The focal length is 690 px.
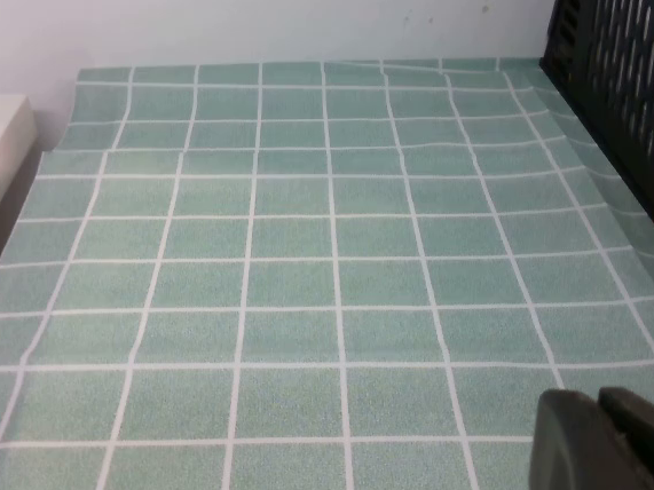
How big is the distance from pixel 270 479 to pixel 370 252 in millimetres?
153

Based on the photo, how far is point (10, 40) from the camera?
1.750 ft

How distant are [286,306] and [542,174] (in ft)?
0.668

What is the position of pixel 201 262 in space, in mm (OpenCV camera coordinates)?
(-69, 10, 380)

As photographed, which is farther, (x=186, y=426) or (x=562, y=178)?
(x=562, y=178)

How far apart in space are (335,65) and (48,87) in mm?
228

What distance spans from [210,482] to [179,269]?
0.439ft

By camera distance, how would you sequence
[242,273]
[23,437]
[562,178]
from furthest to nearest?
[562,178] > [242,273] > [23,437]

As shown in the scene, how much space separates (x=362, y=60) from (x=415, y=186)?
0.177 m

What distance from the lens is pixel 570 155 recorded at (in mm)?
471

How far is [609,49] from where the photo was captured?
18.27 inches

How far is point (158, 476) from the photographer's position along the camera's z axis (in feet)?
0.901

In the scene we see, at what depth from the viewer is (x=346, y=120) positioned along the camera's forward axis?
51.1cm

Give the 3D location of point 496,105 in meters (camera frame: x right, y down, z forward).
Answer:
(0.126, -0.104, 0.526)

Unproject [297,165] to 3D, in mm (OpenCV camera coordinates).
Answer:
(-20, -53, 463)

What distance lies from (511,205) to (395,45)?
8.17 inches

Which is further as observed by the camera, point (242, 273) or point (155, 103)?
point (155, 103)

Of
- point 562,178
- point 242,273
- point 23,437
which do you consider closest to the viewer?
point 23,437

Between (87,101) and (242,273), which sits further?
(87,101)

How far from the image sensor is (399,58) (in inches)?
22.84

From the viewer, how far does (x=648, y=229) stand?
1.347 ft

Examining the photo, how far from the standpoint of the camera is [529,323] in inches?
13.59

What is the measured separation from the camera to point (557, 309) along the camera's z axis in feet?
1.160
